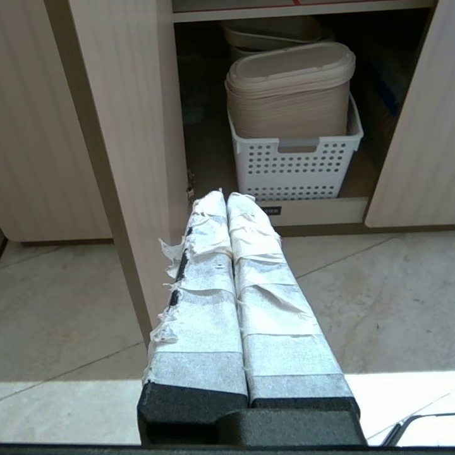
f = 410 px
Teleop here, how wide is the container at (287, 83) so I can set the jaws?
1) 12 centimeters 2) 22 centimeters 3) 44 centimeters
2
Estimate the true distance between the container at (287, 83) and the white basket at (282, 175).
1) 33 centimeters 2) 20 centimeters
2
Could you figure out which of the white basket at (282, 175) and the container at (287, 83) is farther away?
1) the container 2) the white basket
2
